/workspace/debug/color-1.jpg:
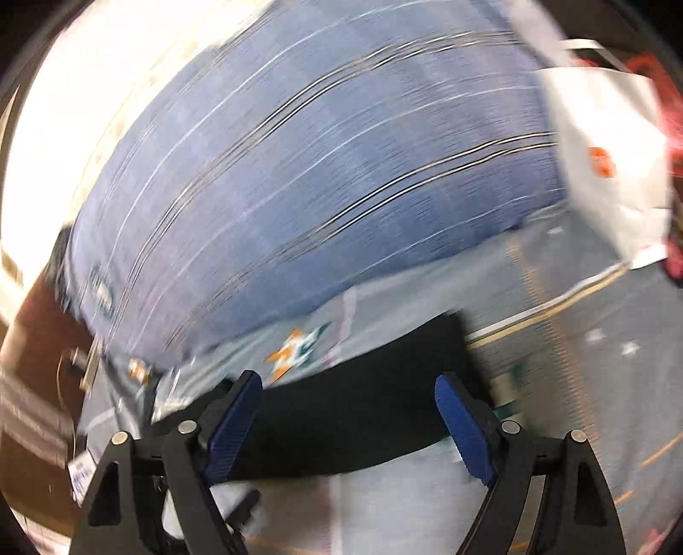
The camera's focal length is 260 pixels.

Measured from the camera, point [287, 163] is 297 millimeters away.
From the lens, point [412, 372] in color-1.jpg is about 249 millimeters away.
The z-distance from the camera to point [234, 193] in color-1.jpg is 320 millimeters.
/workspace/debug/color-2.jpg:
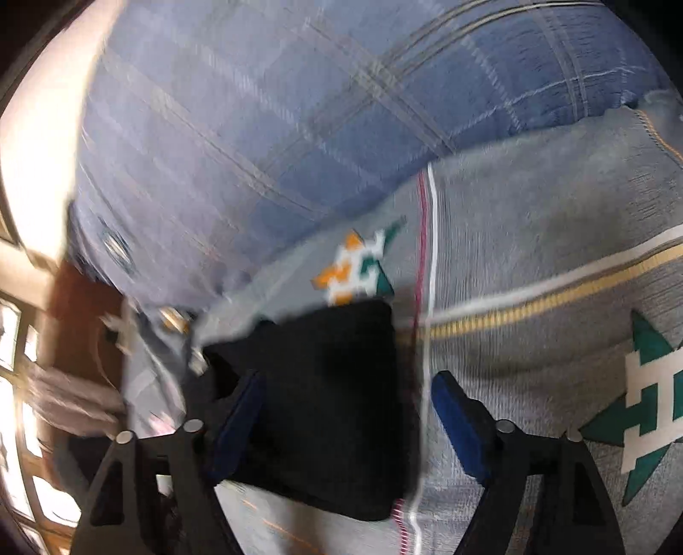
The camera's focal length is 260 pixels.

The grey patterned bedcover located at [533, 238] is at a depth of 130 millimeters.
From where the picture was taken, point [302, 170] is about 241 millimeters away.
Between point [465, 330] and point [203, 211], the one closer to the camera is point [465, 330].
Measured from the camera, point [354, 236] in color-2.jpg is 270 millimeters away.
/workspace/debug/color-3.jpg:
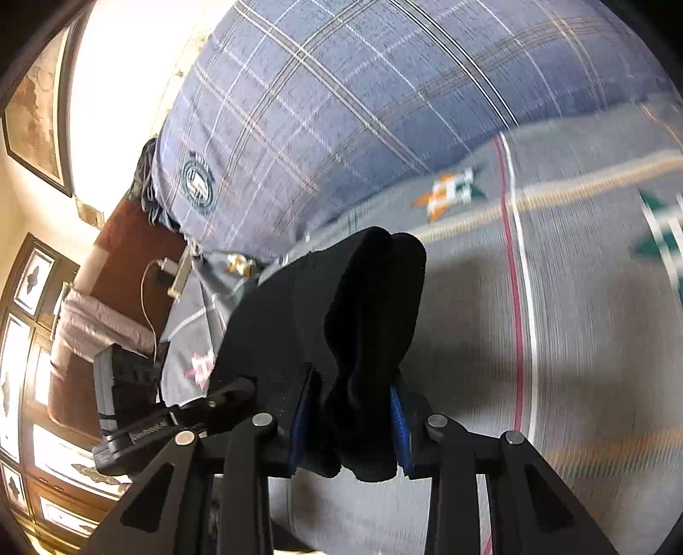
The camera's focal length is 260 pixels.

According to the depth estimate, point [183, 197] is 548 millimeters from the camera.
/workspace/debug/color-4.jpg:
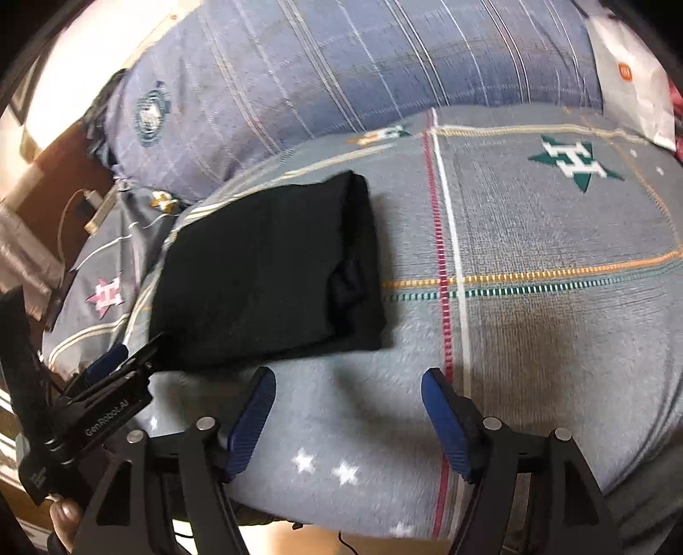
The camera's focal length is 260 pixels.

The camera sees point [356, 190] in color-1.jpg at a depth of 308 millimeters.
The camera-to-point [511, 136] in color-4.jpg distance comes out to 200 millimeters.
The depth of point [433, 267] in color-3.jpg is 237 millimeters.
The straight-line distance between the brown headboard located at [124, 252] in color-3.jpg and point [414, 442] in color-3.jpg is 934 millimeters.
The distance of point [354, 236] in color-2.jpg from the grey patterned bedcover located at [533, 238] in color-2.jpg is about 179 millimeters.
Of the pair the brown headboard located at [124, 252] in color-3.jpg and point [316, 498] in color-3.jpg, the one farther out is the brown headboard located at [124, 252] in color-3.jpg.
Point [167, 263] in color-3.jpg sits 675 millimeters from the camera.
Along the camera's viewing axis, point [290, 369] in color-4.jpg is 174 millimeters out.
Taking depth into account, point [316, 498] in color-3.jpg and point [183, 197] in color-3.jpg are 703 millimeters apart.
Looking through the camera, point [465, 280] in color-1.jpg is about 290 millimeters away.
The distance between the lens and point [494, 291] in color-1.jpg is 262 millimeters.
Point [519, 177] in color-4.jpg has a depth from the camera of 169 millimeters.
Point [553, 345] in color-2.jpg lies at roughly 108 millimeters from the camera.
